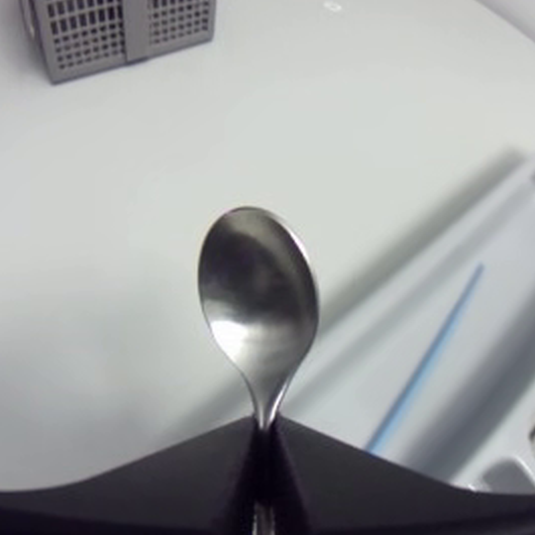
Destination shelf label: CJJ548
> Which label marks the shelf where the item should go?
CJJ548
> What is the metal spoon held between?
The spoon is held between the two dark jaws of the gripper.
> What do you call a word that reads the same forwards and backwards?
It's called a palindrome.
> What's the end-to-end length of the steel spoon @ (253, 315)?
0.038 meters
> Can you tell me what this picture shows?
A dark gripper holds a shiny metal spoon above a white surface, with a grey slotted basket and a thin blue stick-like object in the blurry background.
